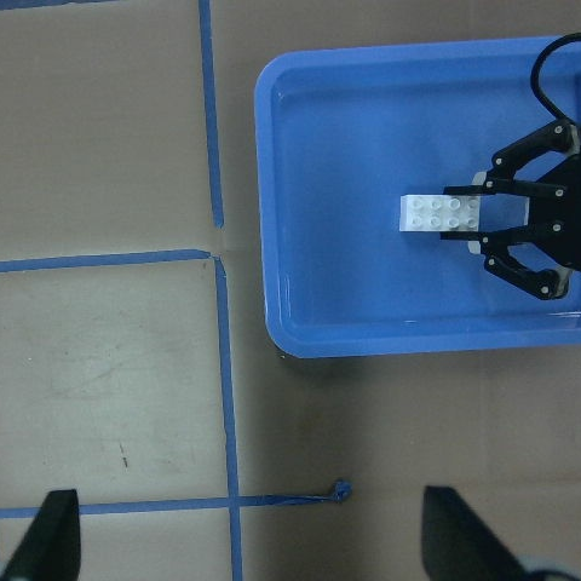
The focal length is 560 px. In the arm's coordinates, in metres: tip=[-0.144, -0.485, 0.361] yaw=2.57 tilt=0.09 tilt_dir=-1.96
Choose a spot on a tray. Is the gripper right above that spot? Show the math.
Tray: pixel (361, 127)
Spot straight below the gripper: (233, 344)
Error right in the picture ≈ 0.120 m
Error up in the picture ≈ 0.197 m
Picture right, in the arm's axes = (cos(yaw), sin(yaw)) = (cos(2.57), sin(2.57)) = (-0.841, 0.541)
Picture up, in the arm's axes = (-sin(yaw), cos(yaw)) = (-0.541, -0.841)
Move = error right * picture right + error up * picture up = 0.120 * (-0.841, 0.541) + 0.197 * (-0.541, -0.841) = (-0.207, -0.101) m
Target = tip + move = (-0.144, -0.485) + (-0.207, -0.101) = (-0.351, -0.586) m
Length of the move = sqrt((-0.207)^2 + (-0.101)^2) = 0.230 m
Lined up (within 0.02 m)? 0.230 >= 0.02, so no
